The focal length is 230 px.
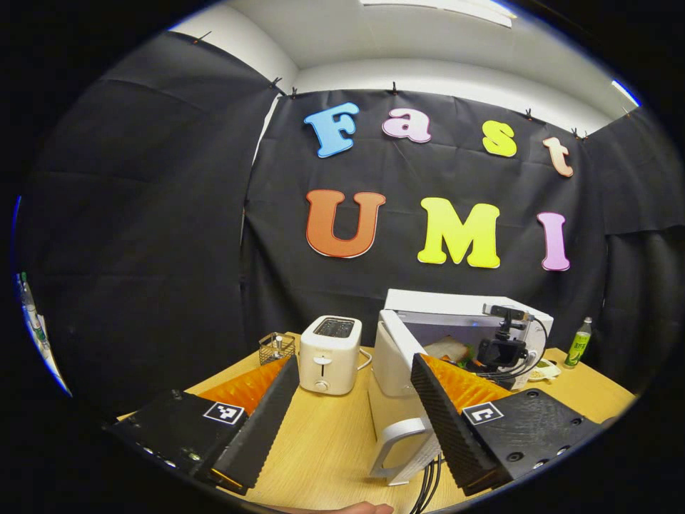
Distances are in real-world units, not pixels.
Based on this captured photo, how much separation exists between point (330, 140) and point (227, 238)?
660 mm

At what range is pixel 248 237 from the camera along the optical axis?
3.051 ft

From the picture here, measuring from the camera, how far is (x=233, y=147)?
798mm

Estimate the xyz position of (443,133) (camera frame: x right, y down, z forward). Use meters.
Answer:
(0.441, -0.638, 0.814)

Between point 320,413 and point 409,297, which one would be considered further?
point 409,297

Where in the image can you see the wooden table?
(328, 442)

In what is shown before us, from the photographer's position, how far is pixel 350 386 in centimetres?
43.0

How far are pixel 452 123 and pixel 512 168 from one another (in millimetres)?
365

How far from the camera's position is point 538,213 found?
0.700 metres

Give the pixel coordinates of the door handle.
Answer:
[399,442]

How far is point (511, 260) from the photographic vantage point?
0.724 m

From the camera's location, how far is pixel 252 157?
901 mm

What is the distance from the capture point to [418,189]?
0.837m

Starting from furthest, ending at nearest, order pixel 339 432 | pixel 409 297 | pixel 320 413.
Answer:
pixel 409 297
pixel 320 413
pixel 339 432

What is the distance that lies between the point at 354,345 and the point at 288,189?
76.9cm

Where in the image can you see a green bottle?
[578,343]

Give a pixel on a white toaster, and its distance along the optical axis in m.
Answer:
[330, 353], 0.410 m

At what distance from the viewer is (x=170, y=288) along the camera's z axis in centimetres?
63.0

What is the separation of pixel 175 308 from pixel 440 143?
4.277 ft

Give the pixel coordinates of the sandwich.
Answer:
(448, 350)

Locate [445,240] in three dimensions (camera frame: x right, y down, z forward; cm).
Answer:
(39.1, -7.1, 80.2)

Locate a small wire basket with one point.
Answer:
(277, 348)
